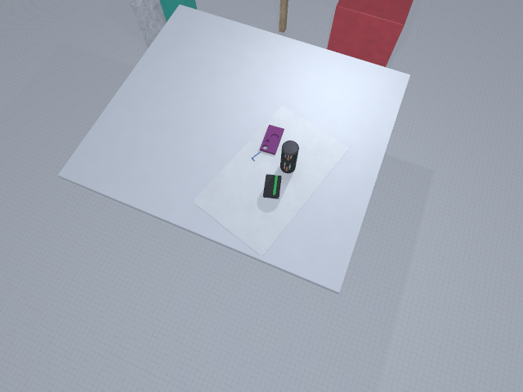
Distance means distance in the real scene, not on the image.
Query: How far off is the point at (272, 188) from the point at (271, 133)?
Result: 8.2 inches.
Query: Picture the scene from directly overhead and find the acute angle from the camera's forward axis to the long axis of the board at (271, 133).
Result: 19°.
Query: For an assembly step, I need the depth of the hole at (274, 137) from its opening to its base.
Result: 0.2 inches.
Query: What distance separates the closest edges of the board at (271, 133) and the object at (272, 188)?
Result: 3.0 inches.
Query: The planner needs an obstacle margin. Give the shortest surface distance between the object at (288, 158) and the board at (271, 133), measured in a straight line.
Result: 1.5 inches.
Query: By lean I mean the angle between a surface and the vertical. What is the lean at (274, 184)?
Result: 90°.
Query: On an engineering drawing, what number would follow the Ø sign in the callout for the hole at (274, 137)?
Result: 1.1 inches.
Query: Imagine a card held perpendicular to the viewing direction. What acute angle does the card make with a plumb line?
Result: 68°.
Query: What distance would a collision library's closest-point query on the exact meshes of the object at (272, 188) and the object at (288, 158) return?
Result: 0.6 inches.
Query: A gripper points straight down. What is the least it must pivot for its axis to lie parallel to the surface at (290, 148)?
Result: 90°.
